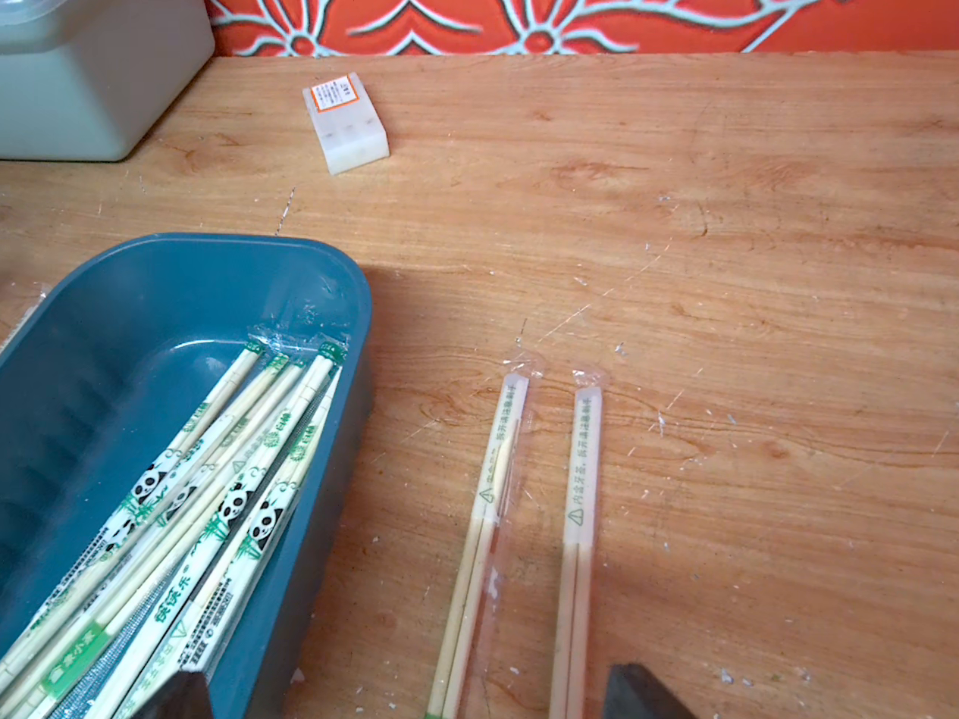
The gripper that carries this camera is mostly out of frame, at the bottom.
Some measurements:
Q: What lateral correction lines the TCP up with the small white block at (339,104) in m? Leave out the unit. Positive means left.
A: +0.058
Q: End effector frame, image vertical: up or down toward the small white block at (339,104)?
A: up
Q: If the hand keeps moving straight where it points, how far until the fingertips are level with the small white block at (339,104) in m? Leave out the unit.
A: 0.398
